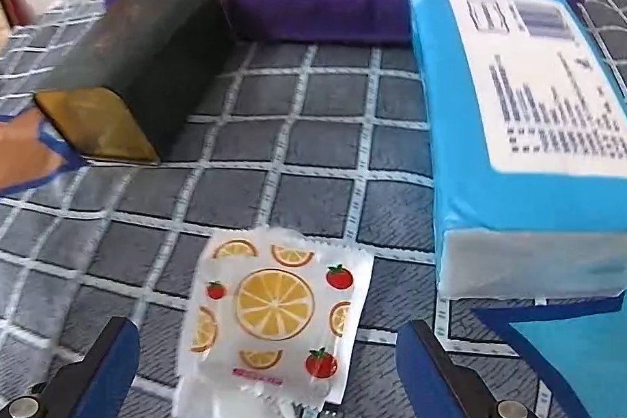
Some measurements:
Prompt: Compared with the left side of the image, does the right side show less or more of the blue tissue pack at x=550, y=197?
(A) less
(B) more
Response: B

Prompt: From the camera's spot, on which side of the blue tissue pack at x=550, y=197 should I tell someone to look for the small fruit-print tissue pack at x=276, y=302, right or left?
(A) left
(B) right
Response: A

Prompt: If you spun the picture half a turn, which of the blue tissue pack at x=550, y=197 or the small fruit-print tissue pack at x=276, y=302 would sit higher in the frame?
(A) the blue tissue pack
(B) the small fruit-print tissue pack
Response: B

